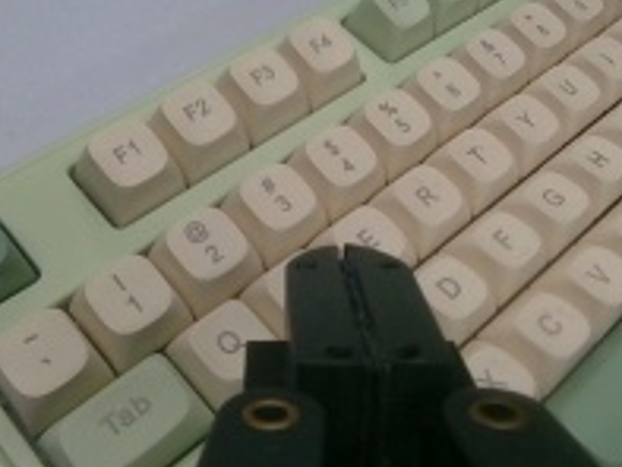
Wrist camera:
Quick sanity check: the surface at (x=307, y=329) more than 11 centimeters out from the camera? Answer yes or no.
No
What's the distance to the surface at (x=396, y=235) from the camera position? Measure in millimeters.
148 millimeters
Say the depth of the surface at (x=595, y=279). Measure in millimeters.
149 millimeters
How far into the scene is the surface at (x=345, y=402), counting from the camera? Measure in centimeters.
7.7 centimeters
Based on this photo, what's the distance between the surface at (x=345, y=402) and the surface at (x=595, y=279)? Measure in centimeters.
9.2 centimeters
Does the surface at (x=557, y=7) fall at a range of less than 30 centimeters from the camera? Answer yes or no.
Yes
